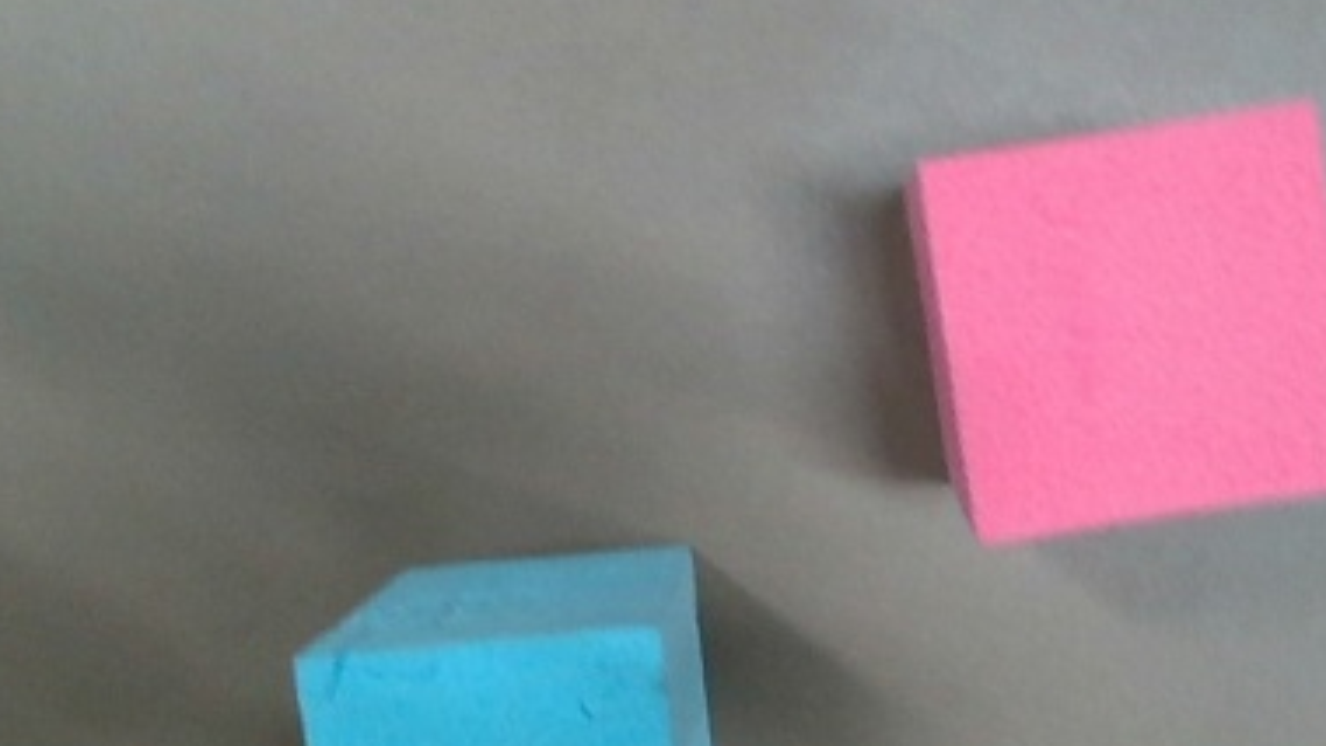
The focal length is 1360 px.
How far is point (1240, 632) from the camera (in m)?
0.260
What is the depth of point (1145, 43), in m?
0.253
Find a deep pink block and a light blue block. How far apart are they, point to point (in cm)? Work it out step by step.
Deep pink block: at (1131, 285), depth ~ 20.6 cm
Light blue block: at (509, 740), depth ~ 21.5 cm
Offset in the image plane ~ 12.0 cm
Depth offset = 21.5 - 20.6 = 0.9 cm
Distance = sqrt(offset in the image plane**2 + depth offset**2) = sqrt(12.0**2 + 0.9**2) = 12.0 cm
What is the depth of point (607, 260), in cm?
26.2
